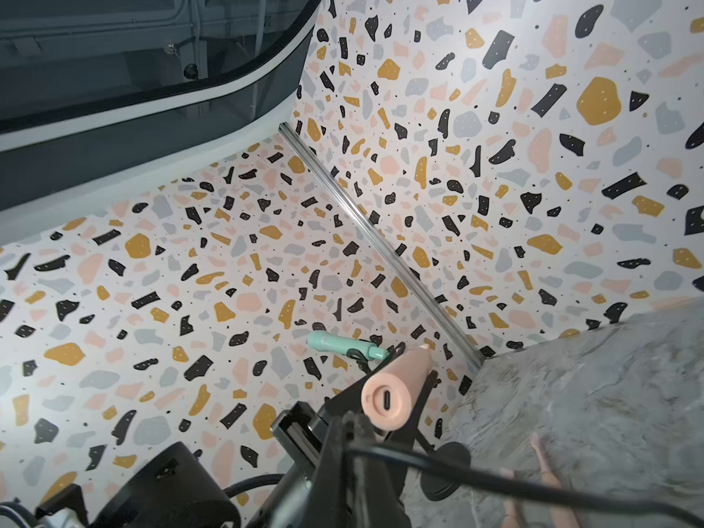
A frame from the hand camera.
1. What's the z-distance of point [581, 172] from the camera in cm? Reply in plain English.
Close to 52.8 cm.
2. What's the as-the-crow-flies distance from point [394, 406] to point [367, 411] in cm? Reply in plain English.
They're about 1.3 cm apart.
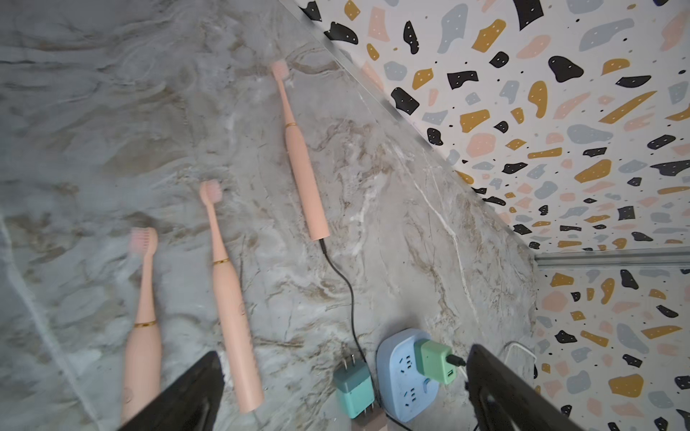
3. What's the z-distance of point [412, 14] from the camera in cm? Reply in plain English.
Close to 33.2 cm.
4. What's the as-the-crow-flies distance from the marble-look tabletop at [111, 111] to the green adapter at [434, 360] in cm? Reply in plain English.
They're about 43.1 cm apart.
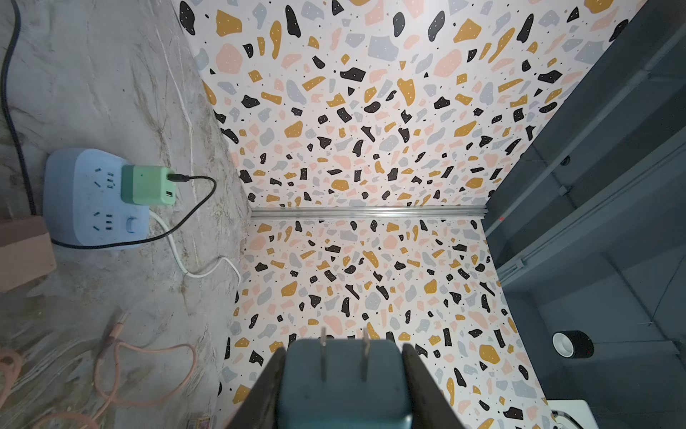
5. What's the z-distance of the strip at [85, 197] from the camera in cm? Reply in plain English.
Close to 23.1 cm.
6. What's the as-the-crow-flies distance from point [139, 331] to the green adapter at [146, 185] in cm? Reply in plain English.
They're about 20.1 cm apart.
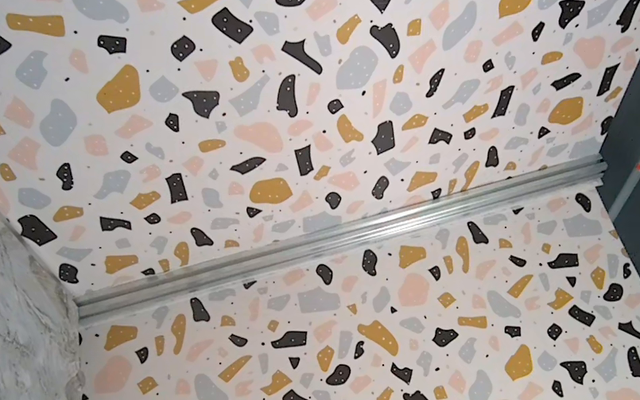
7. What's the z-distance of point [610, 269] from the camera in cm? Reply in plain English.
Close to 93.8 cm.
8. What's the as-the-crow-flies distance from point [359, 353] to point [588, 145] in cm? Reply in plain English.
They're about 56.8 cm apart.
